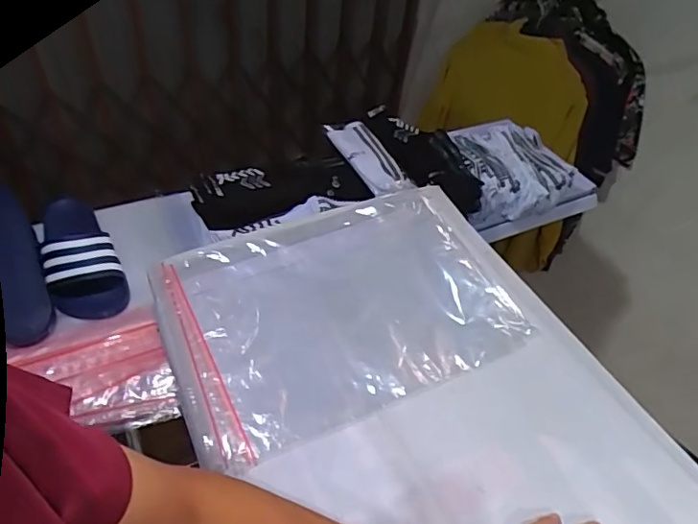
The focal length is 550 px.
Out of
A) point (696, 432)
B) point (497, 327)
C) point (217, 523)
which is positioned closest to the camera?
point (217, 523)

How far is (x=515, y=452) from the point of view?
1.918ft

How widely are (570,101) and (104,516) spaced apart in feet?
4.18

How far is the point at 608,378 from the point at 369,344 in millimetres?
281

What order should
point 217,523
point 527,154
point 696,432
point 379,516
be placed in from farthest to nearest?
point 696,432 → point 527,154 → point 379,516 → point 217,523

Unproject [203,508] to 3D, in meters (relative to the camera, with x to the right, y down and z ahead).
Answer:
(-0.115, 0.194, 0.434)

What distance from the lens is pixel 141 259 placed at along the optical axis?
3.122ft

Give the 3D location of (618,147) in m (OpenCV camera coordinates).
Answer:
(0.717, -0.305, 1.464)

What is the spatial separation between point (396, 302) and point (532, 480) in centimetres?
26.3

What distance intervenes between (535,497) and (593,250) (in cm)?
124.3

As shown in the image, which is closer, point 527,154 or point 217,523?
point 217,523

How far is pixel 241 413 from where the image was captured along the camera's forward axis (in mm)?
589

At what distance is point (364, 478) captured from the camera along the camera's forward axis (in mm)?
559

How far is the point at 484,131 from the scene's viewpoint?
42.67 inches

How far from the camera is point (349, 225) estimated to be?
2.564ft

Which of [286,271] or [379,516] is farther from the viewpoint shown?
[286,271]

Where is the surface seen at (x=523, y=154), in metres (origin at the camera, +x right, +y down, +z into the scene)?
(0.326, -0.200, 1.032)

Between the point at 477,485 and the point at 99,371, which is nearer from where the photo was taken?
the point at 477,485

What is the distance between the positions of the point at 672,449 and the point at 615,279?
1.14 m

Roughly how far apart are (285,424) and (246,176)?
1.569ft

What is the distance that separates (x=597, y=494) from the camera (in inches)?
21.97

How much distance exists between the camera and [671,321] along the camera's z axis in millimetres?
1585

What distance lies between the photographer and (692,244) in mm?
1495
